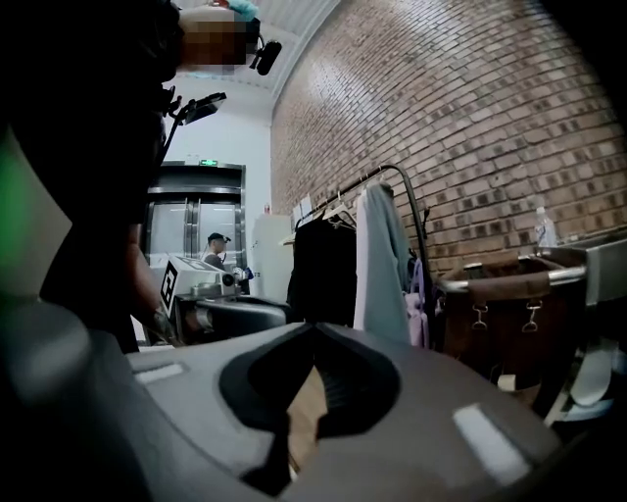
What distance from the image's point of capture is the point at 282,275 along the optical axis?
1.91 m

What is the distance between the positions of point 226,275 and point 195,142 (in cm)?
385.1

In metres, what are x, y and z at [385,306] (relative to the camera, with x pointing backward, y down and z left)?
(-0.352, 0.144, -0.181)

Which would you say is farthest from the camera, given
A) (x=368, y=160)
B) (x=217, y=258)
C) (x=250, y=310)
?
(x=217, y=258)

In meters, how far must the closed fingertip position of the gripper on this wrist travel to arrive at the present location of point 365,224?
0.38

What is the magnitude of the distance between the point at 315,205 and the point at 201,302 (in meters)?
1.44

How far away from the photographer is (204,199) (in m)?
2.39

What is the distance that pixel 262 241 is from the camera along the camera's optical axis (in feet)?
6.06

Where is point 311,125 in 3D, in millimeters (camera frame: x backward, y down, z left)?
(-1473, -1505, 57)

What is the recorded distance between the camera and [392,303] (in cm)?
33.9

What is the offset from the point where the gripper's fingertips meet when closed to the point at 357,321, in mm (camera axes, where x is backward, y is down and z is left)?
(-332, 171, -139)

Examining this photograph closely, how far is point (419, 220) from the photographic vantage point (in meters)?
0.47

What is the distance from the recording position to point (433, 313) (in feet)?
1.39

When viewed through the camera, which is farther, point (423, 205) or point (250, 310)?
point (423, 205)

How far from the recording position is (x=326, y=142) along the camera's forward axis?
1.25 metres

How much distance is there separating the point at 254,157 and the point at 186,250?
2.31 meters

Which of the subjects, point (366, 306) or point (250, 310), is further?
point (366, 306)

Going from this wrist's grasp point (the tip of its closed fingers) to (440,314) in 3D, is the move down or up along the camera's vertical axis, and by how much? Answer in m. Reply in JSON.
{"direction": "down", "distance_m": 0.202}

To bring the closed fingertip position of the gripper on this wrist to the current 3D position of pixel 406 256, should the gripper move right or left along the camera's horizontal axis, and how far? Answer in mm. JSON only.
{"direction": "right", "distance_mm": 347}

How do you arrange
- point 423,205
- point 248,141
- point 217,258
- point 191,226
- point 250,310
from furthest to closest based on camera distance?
point 248,141
point 191,226
point 217,258
point 423,205
point 250,310

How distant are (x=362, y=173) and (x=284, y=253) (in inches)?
54.55

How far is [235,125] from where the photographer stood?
257.6 cm

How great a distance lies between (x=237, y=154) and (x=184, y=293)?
3534 millimetres

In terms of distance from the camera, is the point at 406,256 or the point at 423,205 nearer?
the point at 406,256

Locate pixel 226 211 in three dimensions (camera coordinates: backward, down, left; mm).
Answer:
(-2599, -778, 1743)

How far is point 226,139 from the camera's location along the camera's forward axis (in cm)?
248.1

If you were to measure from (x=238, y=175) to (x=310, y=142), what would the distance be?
191.6 cm
